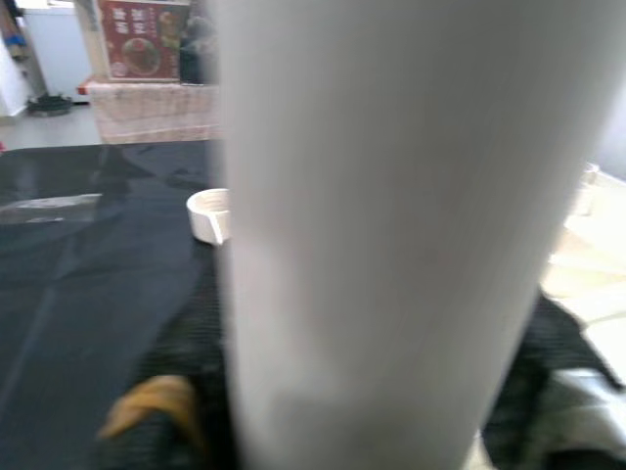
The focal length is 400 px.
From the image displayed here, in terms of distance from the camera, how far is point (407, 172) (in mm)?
50

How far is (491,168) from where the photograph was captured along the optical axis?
0.050 meters

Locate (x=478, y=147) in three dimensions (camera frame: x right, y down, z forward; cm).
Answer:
(2.1, -1.0, 4.9)

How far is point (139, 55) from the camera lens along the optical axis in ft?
3.350

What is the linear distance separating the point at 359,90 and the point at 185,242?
0.374 meters

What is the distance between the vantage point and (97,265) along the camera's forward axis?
361 millimetres

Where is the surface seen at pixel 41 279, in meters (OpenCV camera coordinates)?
(-0.235, 0.041, 0.344)

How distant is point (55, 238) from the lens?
1.301 ft

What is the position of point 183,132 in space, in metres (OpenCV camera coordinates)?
(-0.362, -0.280, 1.112)

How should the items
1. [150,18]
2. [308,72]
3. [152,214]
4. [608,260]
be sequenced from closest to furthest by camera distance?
1. [308,72]
2. [608,260]
3. [152,214]
4. [150,18]

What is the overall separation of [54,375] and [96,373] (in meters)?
0.026

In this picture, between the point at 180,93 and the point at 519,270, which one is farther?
the point at 180,93

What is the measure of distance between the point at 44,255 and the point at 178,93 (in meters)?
0.794

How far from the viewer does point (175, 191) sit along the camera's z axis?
0.490 metres

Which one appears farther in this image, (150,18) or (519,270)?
(150,18)

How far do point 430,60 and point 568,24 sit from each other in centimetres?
1.5

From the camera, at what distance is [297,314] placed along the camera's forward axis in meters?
0.062

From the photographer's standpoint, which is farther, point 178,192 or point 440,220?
point 178,192

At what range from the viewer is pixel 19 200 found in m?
0.464

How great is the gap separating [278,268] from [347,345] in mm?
16

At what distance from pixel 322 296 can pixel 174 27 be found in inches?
44.72

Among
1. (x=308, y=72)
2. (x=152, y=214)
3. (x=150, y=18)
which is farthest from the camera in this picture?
(x=150, y=18)

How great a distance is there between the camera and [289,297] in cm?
6.1
